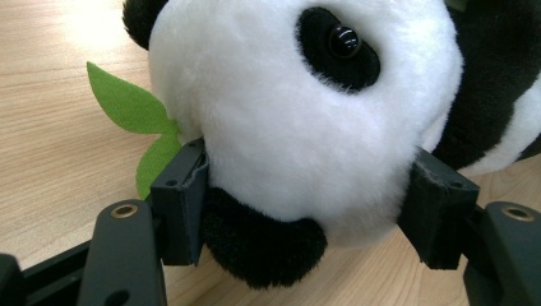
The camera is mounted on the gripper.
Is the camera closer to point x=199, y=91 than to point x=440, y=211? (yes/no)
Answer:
No.
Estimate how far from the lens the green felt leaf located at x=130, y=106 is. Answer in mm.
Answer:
101mm.
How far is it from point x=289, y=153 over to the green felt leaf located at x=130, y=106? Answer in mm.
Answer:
61mm.
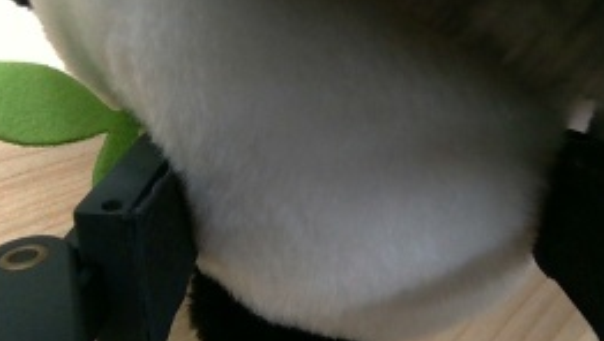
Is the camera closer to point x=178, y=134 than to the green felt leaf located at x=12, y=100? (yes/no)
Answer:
Yes.
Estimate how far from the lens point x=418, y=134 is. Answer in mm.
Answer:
85mm.
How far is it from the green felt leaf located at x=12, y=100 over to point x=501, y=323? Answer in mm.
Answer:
167mm.
